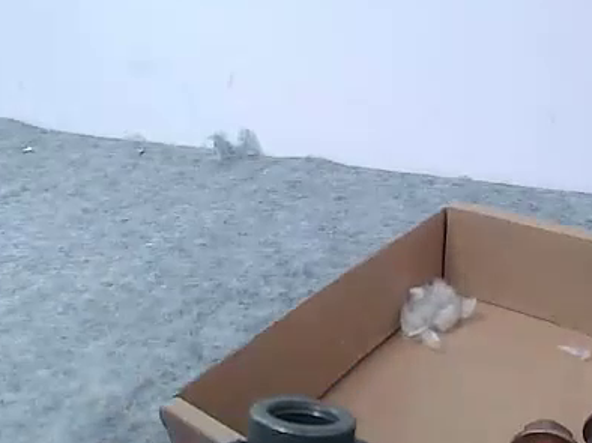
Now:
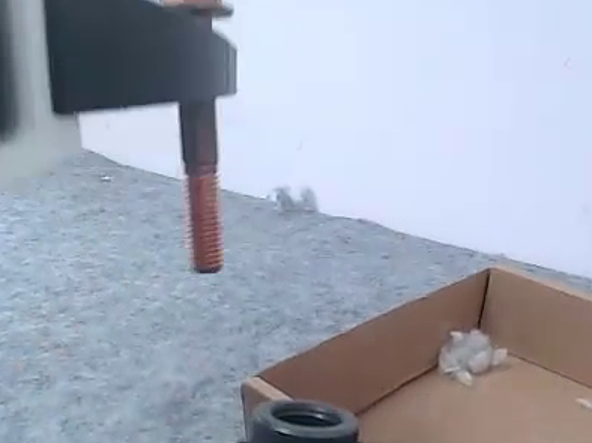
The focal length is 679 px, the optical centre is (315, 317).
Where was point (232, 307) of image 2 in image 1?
[170, 286]
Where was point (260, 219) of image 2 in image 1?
[198, 174]
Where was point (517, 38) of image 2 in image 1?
out of view
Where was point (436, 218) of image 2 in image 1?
[389, 145]
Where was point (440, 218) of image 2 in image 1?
[394, 145]
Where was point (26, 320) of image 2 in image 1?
out of view
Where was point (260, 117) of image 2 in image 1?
[180, 57]
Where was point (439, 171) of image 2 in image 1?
[384, 93]
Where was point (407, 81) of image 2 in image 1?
out of view
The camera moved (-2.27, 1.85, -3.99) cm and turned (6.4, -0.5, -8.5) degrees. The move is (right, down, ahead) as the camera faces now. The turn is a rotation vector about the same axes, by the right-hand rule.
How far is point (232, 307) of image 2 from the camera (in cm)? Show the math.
In image 1: (170, 286)
Lens distortion: small
With the camera's turn undone = (170, 286) rotated by (-6.4, 0.5, 8.5) degrees = (177, 341)
Parallax in x = 177 - 232 = -55 px
Pixels from centre = 177 - 315 = -138 px
Depth = (focal length · move right - pixels from centre · move ahead) / parallax = (679 · (-2.27) - (-138) · (-3.99)) / (-55) = (-1541.33 - 550.62) / (-55) = -2091.95 / (-55) = 38.0 cm
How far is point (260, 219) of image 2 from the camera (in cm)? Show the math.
In image 1: (198, 174)
Lens distortion: small
With the camera's turn undone = (198, 174) rotated by (-6.4, 0.5, 8.5) degrees = (223, 237)
Parallax in x = 223 - 260 = -37 px
Pixels from centre = 223 - 315 = -92 px
Depth = (focal length · move right - pixels from centre · move ahead) / parallax = (679 · (-2.27) - (-92) · (-3.99)) / (-37) = (-1541.33 - 367.08) / (-37) = -1908.41 / (-37) = 51.6 cm
